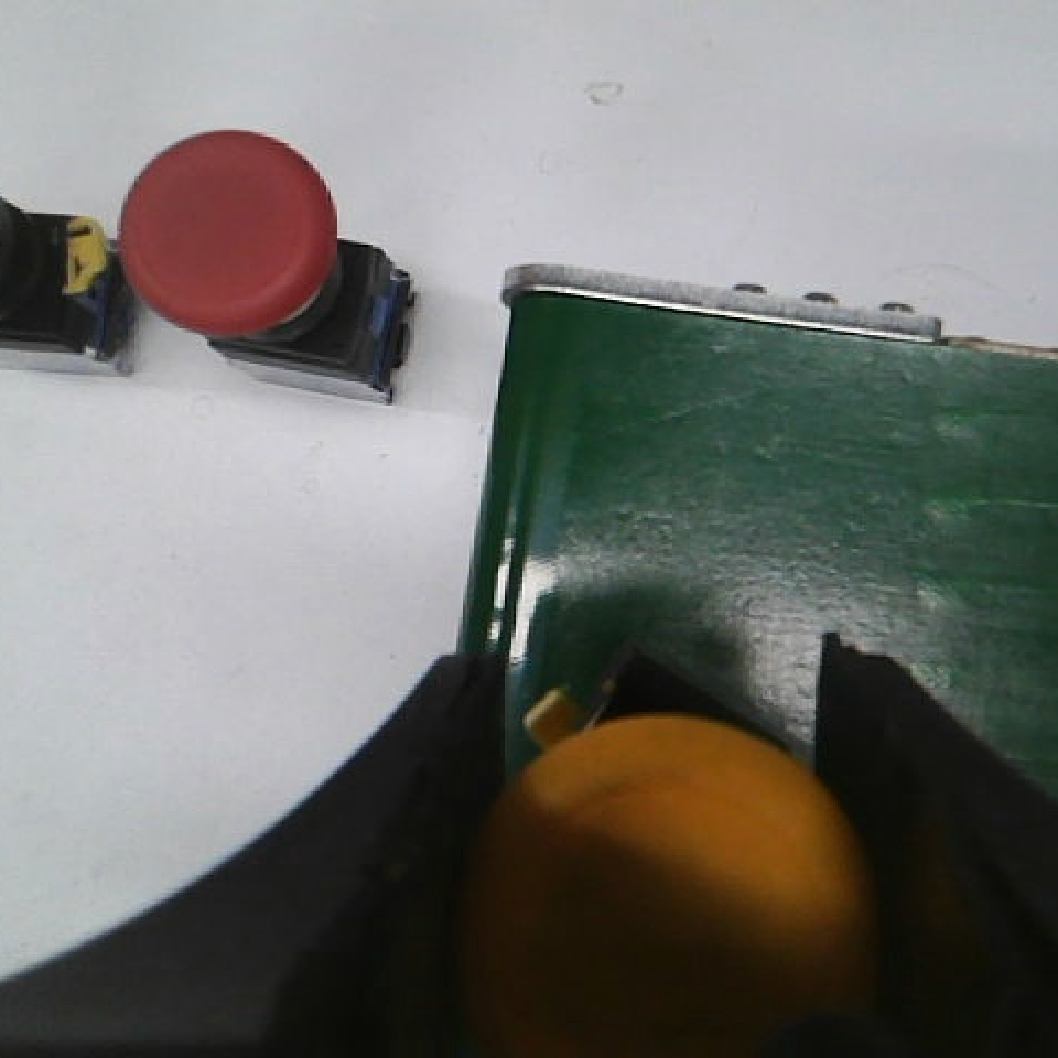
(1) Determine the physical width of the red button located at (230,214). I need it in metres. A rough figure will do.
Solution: 0.04 m
